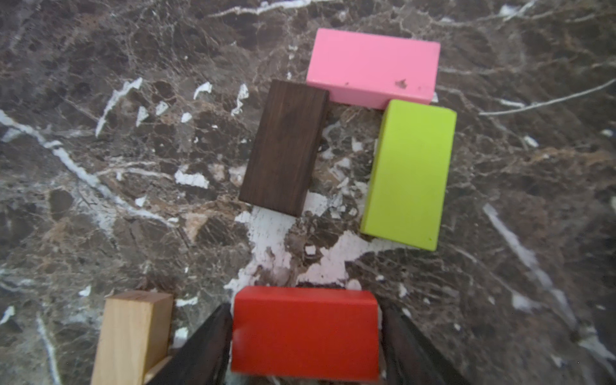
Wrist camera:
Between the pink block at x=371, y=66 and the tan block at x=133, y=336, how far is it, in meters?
0.161
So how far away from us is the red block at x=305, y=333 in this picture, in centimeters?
8.7
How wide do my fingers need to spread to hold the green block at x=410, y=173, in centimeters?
3.2
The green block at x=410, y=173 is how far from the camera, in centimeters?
9.5
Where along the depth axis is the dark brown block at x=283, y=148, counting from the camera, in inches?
4.0
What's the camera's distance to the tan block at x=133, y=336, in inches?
3.8
